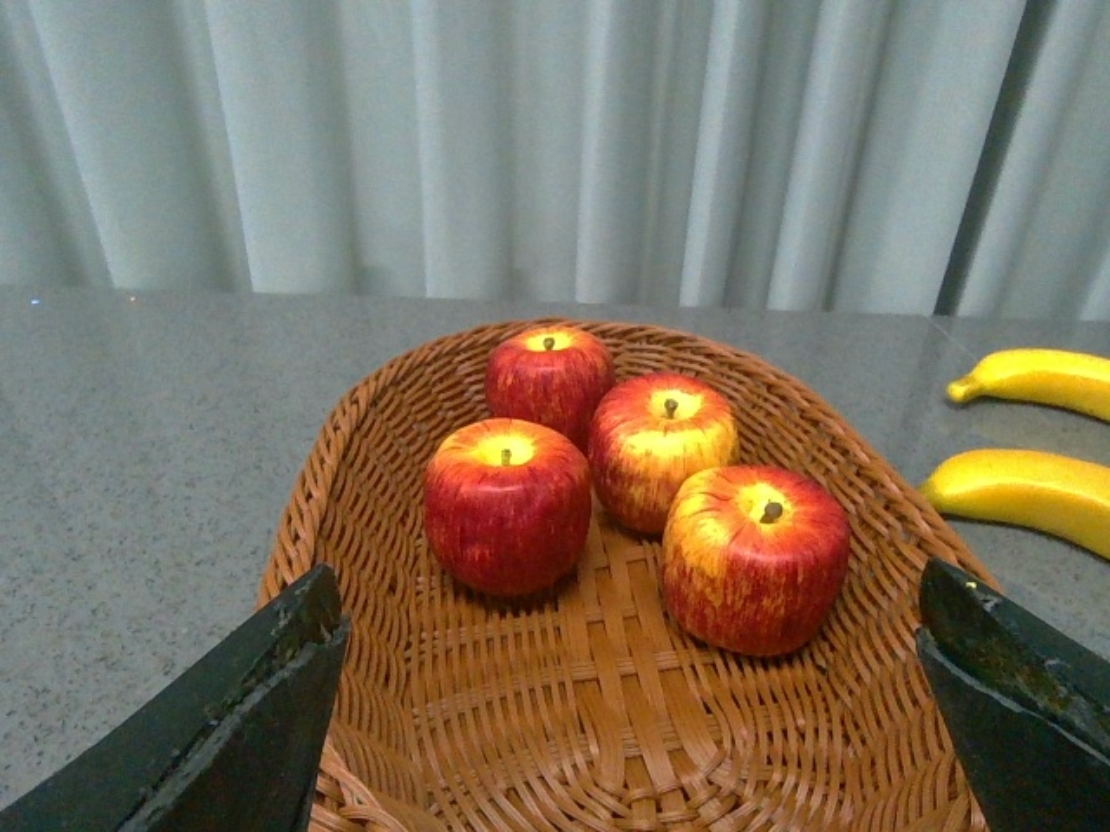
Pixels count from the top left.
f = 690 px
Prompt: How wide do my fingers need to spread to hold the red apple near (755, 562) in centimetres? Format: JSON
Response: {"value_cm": 6.7}

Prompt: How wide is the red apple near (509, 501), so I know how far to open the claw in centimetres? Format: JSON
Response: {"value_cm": 6.5}

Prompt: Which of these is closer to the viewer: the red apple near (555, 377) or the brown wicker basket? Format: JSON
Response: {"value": "brown wicker basket"}

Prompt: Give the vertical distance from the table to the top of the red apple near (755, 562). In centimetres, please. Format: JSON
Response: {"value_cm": 7.2}

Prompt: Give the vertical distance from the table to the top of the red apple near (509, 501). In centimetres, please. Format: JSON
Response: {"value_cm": 7.7}

